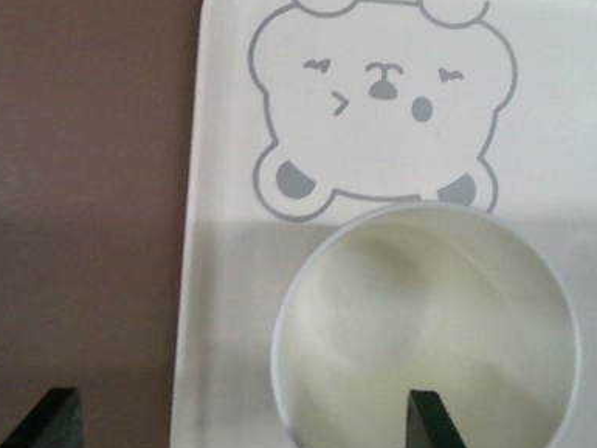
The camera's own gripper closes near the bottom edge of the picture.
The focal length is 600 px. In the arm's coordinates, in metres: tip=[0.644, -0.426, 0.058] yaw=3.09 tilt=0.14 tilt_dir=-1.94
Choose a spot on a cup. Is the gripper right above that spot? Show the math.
Cup: pixel (425, 295)
Going straight down, the gripper lands at: (246, 375)
Gap right in the picture ≈ 0.069 m
Gap up in the picture ≈ 0.028 m
Picture right, in the arm's axes = (cos(yaw), sin(yaw)) = (cos(3.09), sin(3.09)) = (-0.999, 0.052)
Picture up, in the arm's axes = (-sin(yaw), cos(yaw)) = (-0.052, -0.999)
Move = gap right × picture right + gap up × picture up = 0.069 × (-0.999, 0.052) + 0.028 × (-0.052, -0.999) = (-0.070, -0.024) m
Goal = tip + move = (0.644, -0.426) + (-0.070, -0.024) = (0.574, -0.450) m
Distance to move = √((-0.070)² + (-0.024)²) = 0.074 m
Lined up (within 0.02 m)? 0.074 ≥ 0.02, so no
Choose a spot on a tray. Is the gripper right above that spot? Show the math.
Tray: pixel (580, 101)
Going straight down, the gripper lands at: (246, 375)
Gap right in the picture ≈ 0.132 m
Gap up in the picture ≈ 0.102 m
Picture right, in the arm's axes = (cos(yaw), sin(yaw)) = (cos(3.09), sin(3.09)) = (-0.999, 0.052)
Picture up, in the arm's axes = (-sin(yaw), cos(yaw)) = (-0.052, -0.999)
Move = gap right × picture right + gap up × picture up = 0.132 × (-0.999, 0.052) + 0.102 × (-0.052, -0.999) = (-0.137, -0.095) m
Goal = tip + move = (0.644, -0.426) + (-0.137, -0.095) = (0.507, -0.521) m
Distance to move = √((-0.137)² + (-0.095)²) = 0.167 m
Lined up (within 0.02 m)? 0.167 ≥ 0.02, so no
